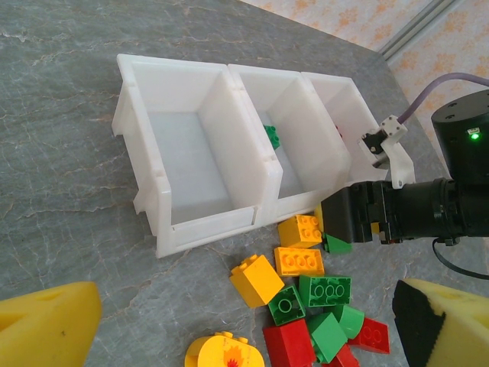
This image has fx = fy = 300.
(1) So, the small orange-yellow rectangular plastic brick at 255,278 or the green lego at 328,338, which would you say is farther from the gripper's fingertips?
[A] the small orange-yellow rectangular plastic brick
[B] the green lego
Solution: [B]
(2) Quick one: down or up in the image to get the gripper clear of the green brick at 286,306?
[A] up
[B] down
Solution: [A]
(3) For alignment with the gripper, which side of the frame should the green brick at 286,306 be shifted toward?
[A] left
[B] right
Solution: [A]
